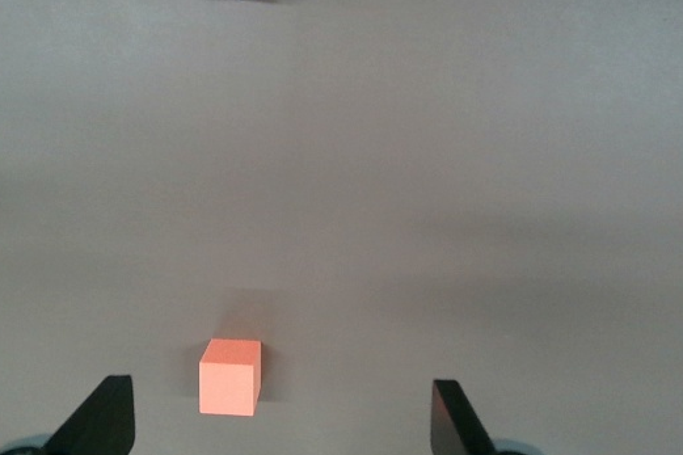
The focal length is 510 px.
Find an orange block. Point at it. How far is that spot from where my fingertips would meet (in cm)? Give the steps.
Where the fingertips would meet: pixel (287, 388), depth ~ 16.4 cm
Orange block: pixel (231, 362), depth ~ 56.5 cm
Ahead = object depth - fingertip depth = 56.5 - 16.4 = 40.1 cm
Right of the fingertips ~ -8.9 cm
Down from the fingertips ~ 11.7 cm
Straight-line distance = sqrt(ahead**2 + right**2 + down**2) = sqrt(40.1**2 + (-8.9)**2 + 11.7**2) = 42.7 cm
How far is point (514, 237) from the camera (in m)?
0.580
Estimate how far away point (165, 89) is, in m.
0.550
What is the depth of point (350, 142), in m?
0.560
